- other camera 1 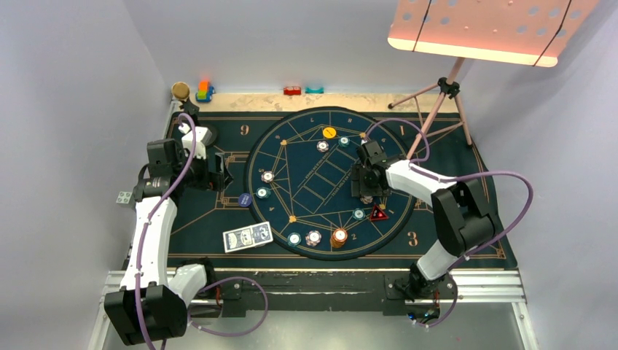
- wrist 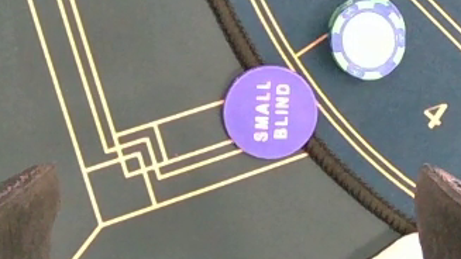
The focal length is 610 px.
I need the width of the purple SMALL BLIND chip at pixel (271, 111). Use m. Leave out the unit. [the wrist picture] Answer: 0.048
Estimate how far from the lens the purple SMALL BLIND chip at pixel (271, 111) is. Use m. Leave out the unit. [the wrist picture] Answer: 0.305
